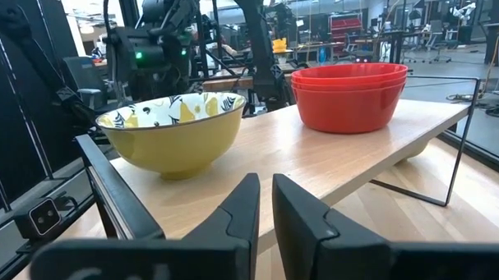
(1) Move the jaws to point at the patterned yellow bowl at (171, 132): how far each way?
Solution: 5.4 cm to the left; 0.5 cm up
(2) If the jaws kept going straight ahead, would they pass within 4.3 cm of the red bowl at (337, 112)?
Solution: no
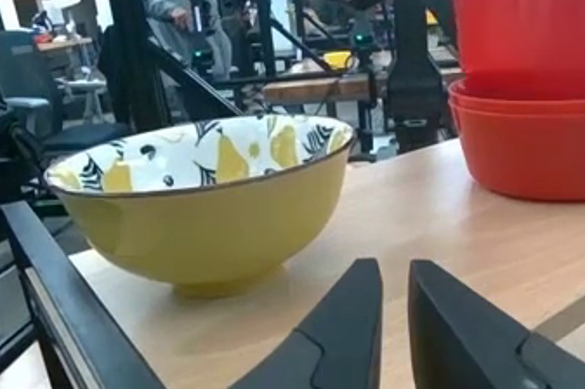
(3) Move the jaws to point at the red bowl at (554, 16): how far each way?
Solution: 8.6 cm to the right; 4.6 cm up
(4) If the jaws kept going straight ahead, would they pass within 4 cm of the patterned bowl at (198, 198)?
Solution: no
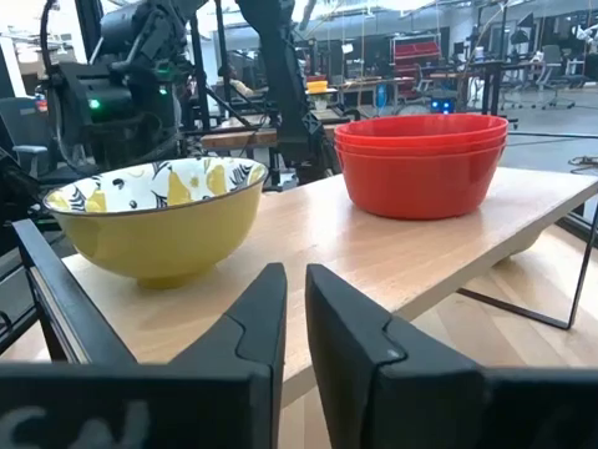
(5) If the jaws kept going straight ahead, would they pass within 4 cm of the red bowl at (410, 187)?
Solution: no
